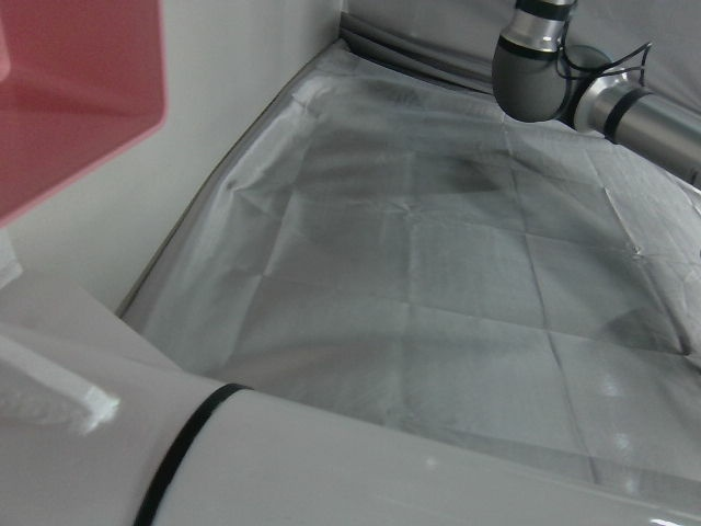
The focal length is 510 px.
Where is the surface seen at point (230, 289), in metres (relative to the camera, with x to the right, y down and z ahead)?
(-0.145, 0.032, 0.602)

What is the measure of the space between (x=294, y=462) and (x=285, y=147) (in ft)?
2.229

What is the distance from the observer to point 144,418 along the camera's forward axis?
217 millimetres

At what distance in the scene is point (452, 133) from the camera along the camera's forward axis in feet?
3.429

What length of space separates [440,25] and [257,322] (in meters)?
0.974

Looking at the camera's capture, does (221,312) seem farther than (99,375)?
Yes

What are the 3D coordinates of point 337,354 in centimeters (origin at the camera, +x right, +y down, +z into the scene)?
(-1.6, 10.3, 56.7)

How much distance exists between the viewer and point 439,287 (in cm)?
67.9

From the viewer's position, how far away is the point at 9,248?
0.344 metres

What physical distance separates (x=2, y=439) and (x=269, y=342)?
361mm

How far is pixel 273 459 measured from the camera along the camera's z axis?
215 millimetres

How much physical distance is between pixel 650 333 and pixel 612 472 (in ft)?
0.793

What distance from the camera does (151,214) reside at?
549 mm

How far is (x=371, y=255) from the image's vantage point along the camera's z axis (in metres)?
0.701

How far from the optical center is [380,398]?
1.753ft

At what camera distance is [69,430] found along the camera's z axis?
0.207 m

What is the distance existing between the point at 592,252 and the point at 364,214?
367 millimetres

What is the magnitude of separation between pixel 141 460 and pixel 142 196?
37.4cm

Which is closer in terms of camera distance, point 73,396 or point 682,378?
point 73,396

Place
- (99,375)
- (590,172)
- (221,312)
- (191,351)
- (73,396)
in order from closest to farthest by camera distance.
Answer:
(73,396)
(99,375)
(191,351)
(221,312)
(590,172)

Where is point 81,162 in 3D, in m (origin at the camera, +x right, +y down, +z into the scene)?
(-0.140, -0.052, 0.261)

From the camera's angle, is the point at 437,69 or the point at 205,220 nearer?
the point at 205,220

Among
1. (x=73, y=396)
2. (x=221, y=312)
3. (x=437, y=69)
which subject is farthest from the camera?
(x=437, y=69)
